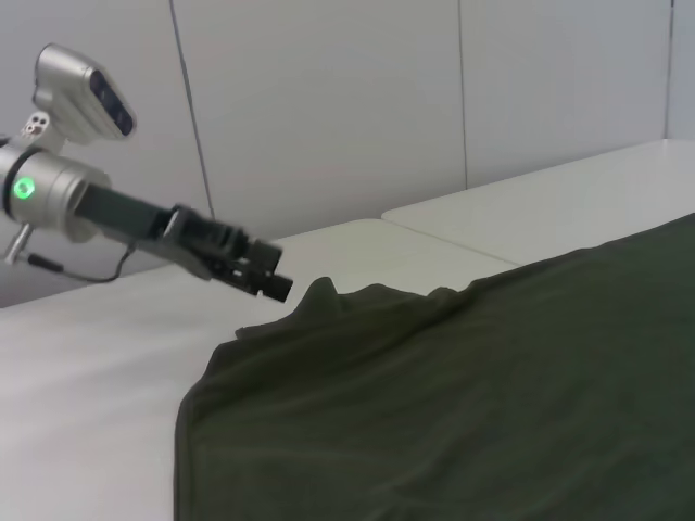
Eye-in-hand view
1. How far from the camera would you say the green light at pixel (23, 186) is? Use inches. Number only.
18.1
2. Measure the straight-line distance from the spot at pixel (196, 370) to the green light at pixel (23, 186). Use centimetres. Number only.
18.3
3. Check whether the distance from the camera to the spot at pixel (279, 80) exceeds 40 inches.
no
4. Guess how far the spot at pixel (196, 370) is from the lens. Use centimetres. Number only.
52.0
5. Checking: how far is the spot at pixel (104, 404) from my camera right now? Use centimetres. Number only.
48.5
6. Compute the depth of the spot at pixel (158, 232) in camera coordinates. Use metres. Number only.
0.456
